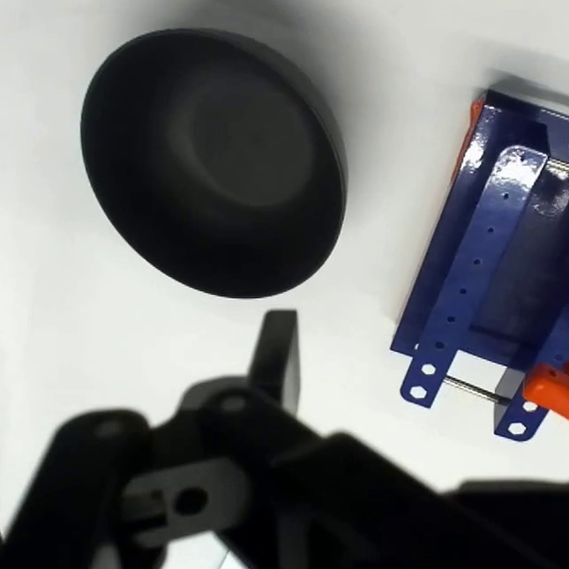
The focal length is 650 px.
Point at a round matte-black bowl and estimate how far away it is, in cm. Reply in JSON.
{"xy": [209, 130], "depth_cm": 45.0}
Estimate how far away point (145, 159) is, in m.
0.443
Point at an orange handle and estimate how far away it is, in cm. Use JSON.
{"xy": [557, 390], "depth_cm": 35.1}
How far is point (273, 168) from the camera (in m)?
0.457
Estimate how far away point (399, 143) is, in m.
0.442
